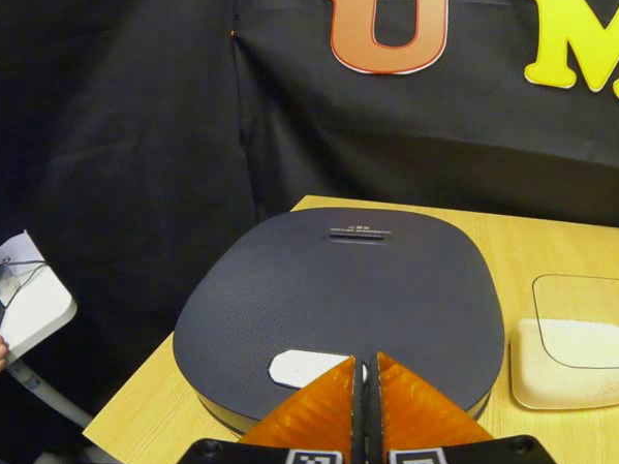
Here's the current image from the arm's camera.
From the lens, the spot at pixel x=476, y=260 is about 0.20 m away.
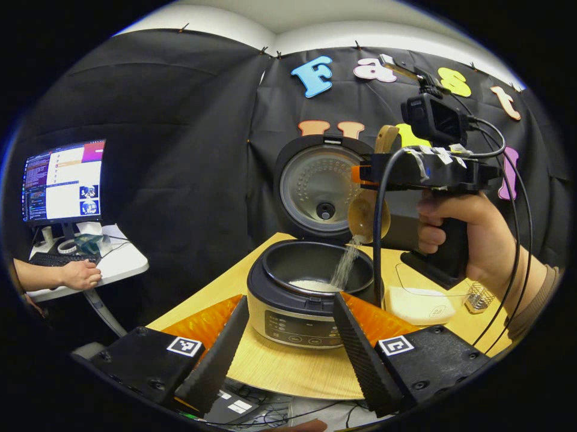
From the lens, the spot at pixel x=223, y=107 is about 0.78 m away.
